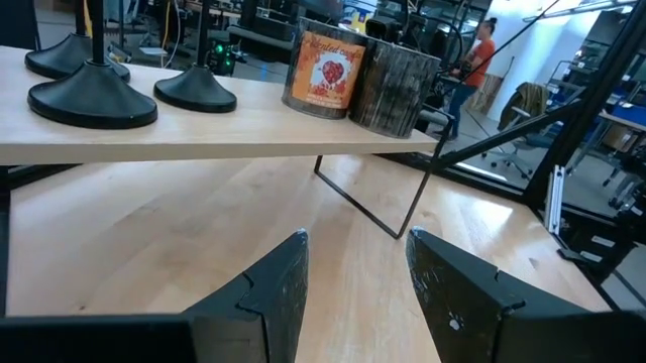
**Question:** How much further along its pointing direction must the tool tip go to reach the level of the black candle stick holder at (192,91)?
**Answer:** 17.6 centimetres

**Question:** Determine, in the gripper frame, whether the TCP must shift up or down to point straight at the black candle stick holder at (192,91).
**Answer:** up

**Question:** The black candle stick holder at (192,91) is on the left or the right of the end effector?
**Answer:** left

